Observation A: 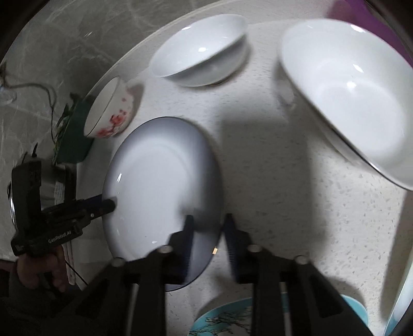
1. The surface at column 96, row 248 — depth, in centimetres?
24.4 cm.
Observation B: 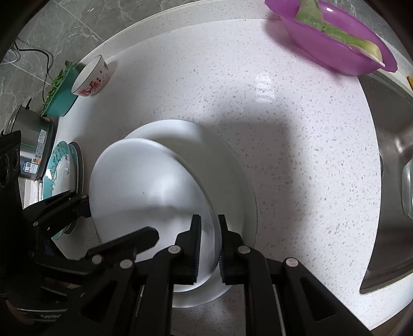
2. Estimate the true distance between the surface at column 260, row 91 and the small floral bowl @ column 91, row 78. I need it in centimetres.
34.0 cm.
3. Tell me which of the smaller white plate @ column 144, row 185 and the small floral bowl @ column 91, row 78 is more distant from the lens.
The small floral bowl.
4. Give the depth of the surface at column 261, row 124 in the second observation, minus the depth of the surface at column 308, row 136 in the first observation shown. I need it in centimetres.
4.7 cm.
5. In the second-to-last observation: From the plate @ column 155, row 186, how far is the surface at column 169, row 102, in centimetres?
12.1 cm.
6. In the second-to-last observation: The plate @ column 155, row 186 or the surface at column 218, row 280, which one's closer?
The surface at column 218, row 280.
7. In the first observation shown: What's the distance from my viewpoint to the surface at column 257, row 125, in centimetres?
14.0 cm.
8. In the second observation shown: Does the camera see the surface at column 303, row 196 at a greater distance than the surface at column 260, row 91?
No.
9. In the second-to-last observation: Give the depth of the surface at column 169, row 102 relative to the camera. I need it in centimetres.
20.6 cm.
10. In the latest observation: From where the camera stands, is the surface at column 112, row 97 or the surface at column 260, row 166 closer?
The surface at column 260, row 166.
